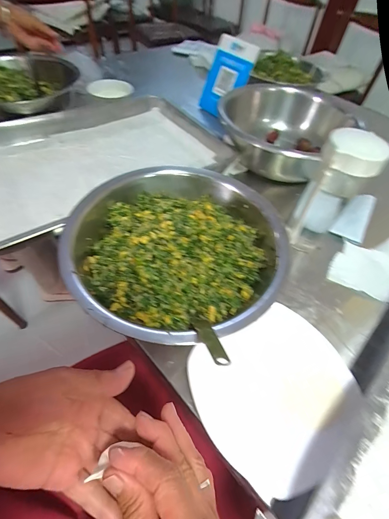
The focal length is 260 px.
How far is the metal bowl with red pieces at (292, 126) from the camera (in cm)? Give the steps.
Opposite edges: (222, 123), (364, 123)
True size ≈ 31.1 cm
Size in the image = 364 - 222 = 142 px
Distance from the camera = focal length · true size / size in the image = 260 · 31.1 / 142 = 56.9 cm
